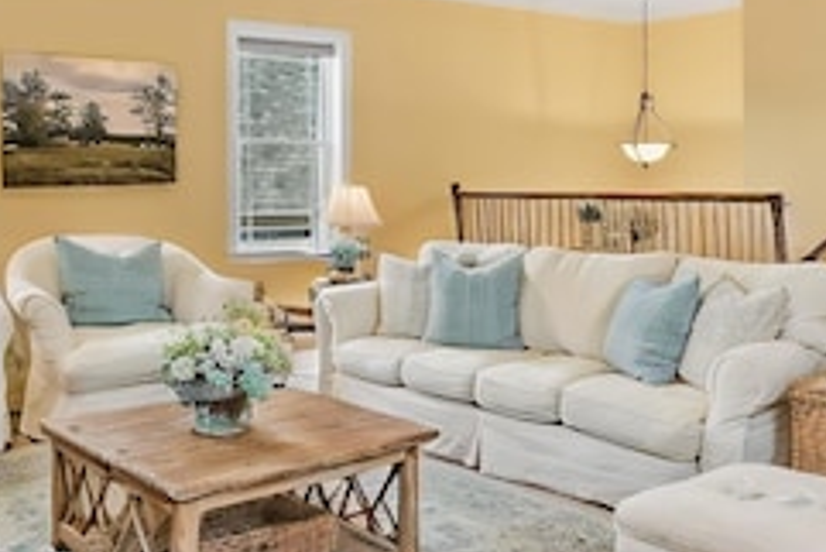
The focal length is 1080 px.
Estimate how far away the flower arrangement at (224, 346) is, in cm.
316.8
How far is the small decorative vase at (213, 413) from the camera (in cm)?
322.3
